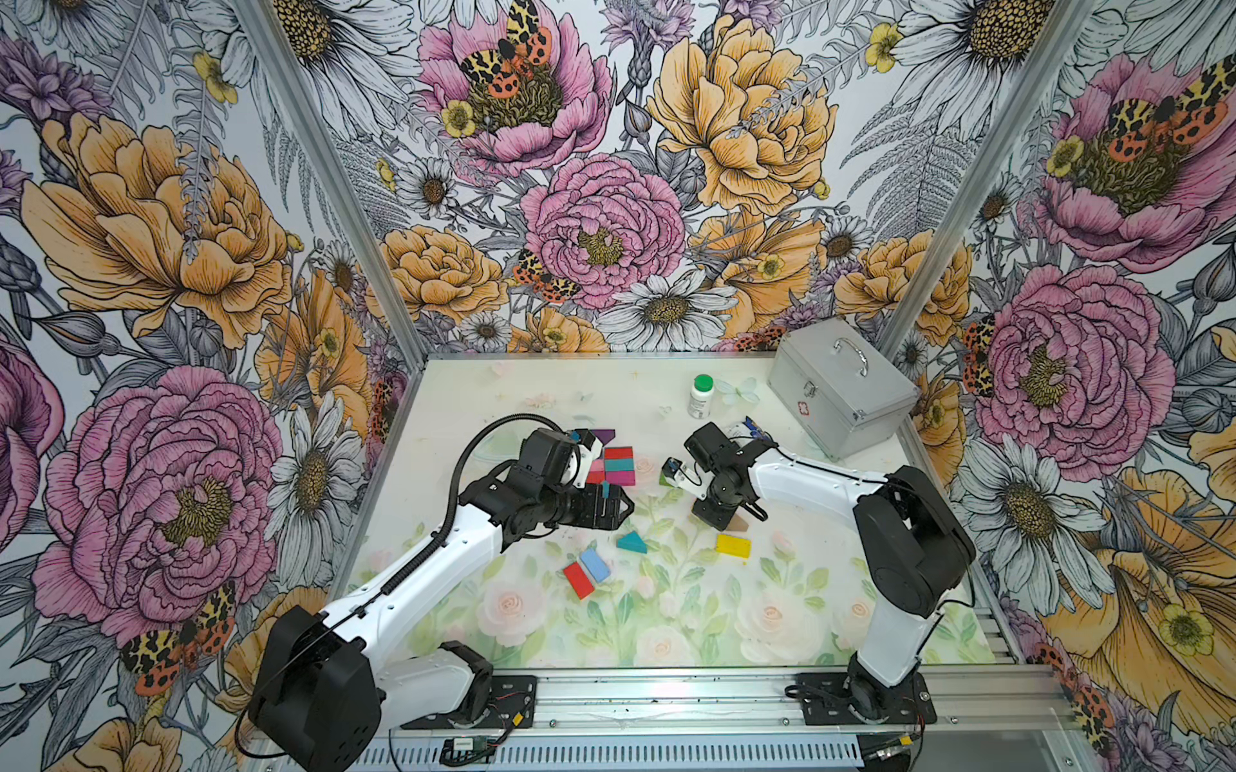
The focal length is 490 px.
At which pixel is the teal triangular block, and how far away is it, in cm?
(632, 541), 91.1 cm
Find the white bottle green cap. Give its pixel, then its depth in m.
(698, 404), 1.078 m
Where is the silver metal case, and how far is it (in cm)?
(819, 373), 99.5 cm
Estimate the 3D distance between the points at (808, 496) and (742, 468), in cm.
10.1
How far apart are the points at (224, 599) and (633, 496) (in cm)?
65.3
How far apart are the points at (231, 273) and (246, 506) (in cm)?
33.6
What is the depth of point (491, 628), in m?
0.83
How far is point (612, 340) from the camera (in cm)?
125.3
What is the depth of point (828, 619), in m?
0.83
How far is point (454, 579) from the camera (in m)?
0.51
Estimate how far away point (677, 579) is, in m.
0.88
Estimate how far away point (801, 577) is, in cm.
88.5
